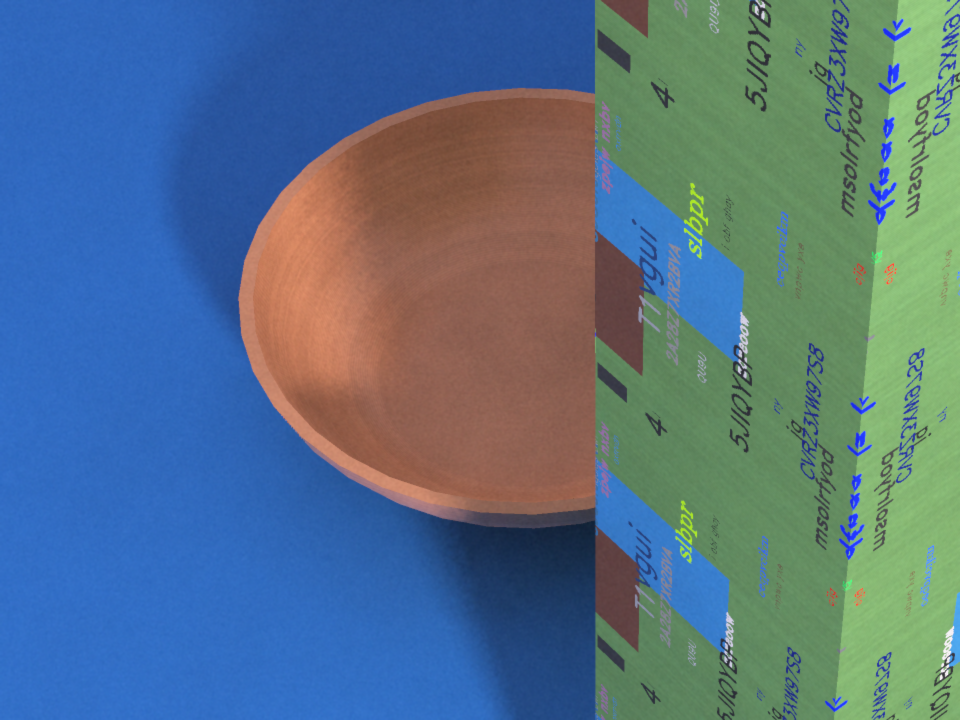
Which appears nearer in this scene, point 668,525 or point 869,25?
point 869,25

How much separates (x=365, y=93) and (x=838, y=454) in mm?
343

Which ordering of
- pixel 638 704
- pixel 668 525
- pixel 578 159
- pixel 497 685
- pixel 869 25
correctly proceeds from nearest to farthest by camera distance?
pixel 869 25 → pixel 668 525 → pixel 638 704 → pixel 497 685 → pixel 578 159

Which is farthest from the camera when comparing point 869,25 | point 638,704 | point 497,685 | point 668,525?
point 497,685

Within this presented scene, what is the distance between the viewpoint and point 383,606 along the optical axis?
68.9 centimetres

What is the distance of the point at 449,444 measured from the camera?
2.335 feet

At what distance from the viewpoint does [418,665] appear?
679 millimetres

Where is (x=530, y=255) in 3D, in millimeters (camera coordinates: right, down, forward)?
(11, -23, 746)

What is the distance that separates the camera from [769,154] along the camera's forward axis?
1.431 ft

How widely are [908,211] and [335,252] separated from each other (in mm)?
319

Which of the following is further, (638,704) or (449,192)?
(449,192)

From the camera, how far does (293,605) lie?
0.690 m

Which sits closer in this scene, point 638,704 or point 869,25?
point 869,25

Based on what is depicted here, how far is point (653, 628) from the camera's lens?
0.539 meters

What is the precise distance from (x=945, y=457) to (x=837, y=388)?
3.0cm

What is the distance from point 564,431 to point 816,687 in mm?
216

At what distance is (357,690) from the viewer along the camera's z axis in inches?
26.60

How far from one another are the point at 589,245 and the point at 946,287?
302mm

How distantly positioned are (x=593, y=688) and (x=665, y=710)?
0.124 metres

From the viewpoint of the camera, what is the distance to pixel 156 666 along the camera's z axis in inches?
26.80

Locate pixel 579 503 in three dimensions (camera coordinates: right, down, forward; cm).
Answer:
(2.0, 2.8, 66.7)

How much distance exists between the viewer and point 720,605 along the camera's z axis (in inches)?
20.27

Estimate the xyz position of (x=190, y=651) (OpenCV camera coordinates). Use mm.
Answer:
(-58, 59, 683)
